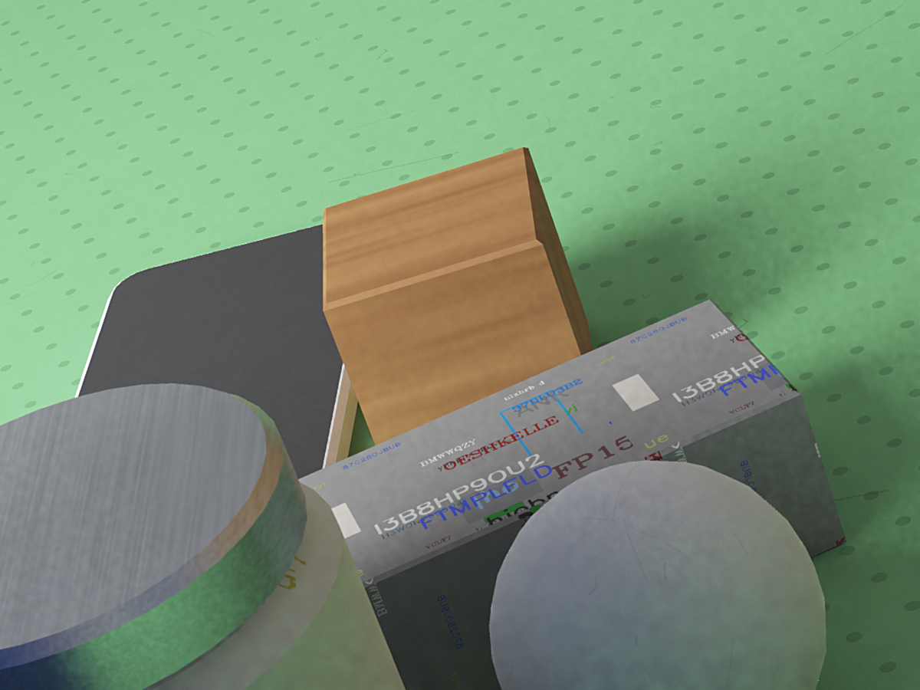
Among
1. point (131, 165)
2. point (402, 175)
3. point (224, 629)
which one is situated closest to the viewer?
point (224, 629)

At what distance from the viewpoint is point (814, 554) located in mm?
566

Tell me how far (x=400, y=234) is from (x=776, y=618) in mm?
168

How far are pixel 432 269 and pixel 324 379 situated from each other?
0.066 meters

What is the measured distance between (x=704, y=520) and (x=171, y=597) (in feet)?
0.329

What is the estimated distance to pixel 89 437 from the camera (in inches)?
18.90

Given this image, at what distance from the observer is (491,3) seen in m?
0.848

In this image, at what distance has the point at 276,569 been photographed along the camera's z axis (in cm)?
45.0

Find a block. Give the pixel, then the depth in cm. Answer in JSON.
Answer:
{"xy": [448, 291], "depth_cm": 61.4}

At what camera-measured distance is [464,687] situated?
0.556m

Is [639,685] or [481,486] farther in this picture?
[481,486]

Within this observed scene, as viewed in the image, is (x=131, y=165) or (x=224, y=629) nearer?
(x=224, y=629)

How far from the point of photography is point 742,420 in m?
0.550

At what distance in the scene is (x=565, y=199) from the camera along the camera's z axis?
729 mm

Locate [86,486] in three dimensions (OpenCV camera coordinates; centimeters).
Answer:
(-5.7, 2.2, 46.7)

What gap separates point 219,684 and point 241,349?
0.259 m

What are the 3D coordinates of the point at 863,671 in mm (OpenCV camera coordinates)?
(71, 57, 533)

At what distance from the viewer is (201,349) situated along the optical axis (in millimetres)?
702
